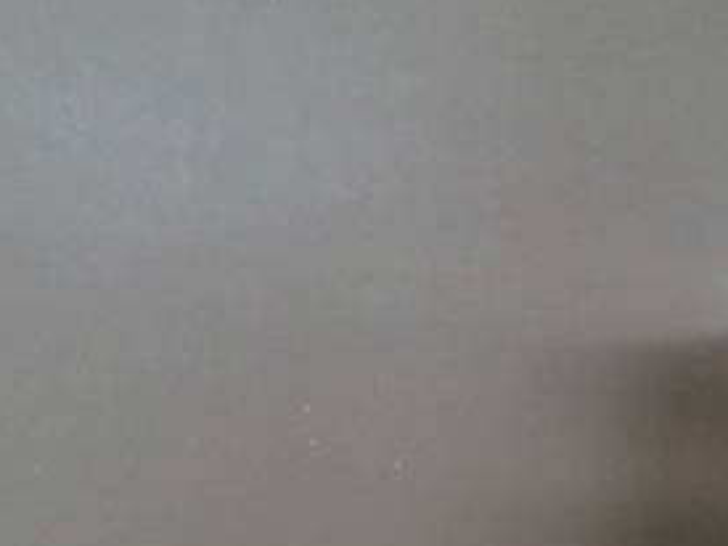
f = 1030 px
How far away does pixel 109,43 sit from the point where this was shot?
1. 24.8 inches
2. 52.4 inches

1.

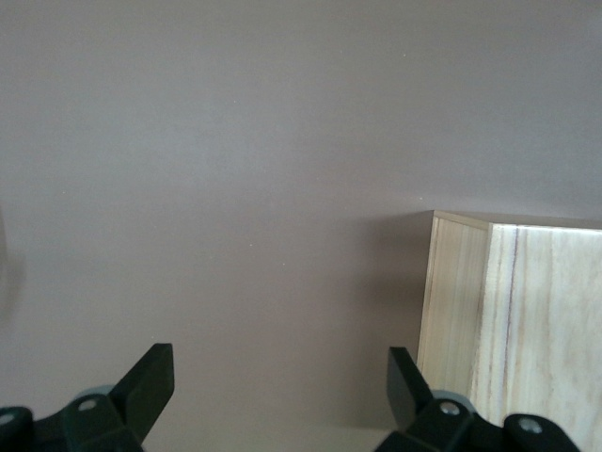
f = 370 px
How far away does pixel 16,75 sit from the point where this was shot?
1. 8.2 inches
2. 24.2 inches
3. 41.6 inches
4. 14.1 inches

2.

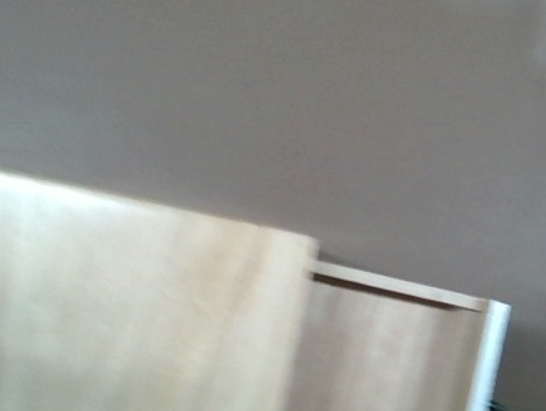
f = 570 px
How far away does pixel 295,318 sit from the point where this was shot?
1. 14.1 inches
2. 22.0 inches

1.

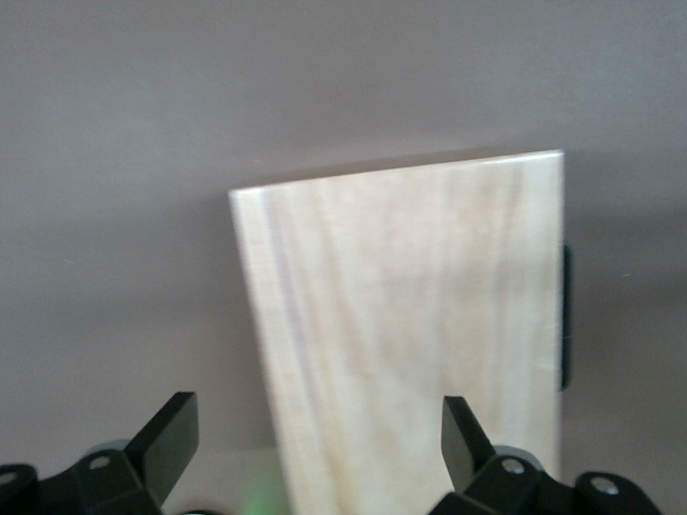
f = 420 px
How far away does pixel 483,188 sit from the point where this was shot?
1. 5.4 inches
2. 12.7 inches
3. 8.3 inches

2.

